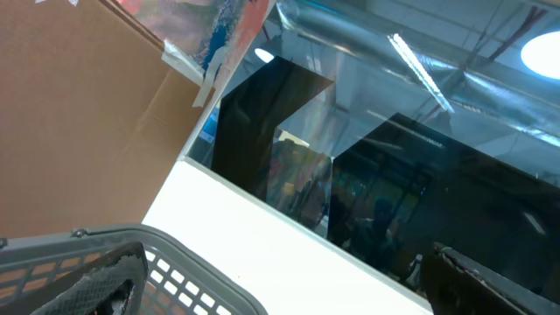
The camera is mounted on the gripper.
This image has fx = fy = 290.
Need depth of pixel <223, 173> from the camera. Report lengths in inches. About 34.2 in
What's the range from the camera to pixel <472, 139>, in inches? About 31.0 in
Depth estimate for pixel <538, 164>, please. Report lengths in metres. About 0.752 m
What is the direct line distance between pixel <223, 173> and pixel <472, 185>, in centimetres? About 70.3 cm
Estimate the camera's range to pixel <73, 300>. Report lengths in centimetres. About 6.3 cm
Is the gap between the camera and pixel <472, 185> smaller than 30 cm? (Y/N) N
